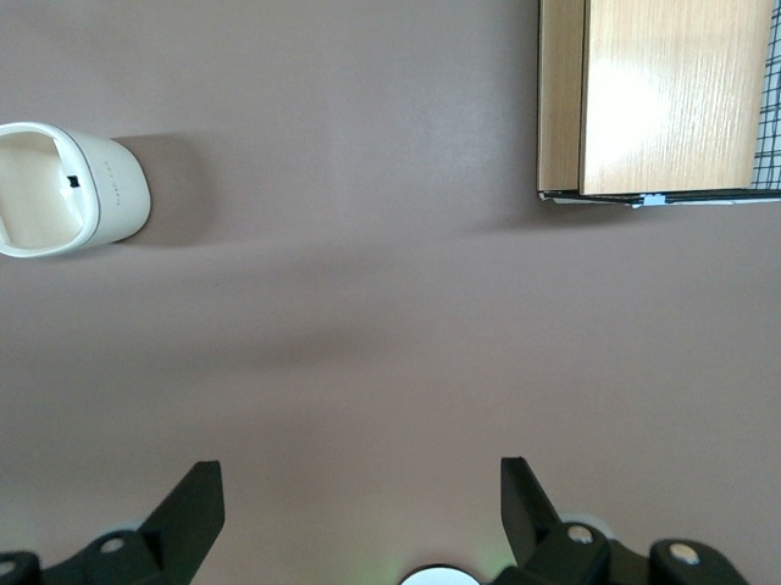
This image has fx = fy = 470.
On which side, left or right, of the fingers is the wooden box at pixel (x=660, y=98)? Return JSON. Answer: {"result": "right"}
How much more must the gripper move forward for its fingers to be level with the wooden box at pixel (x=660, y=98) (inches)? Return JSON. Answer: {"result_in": 11.6}
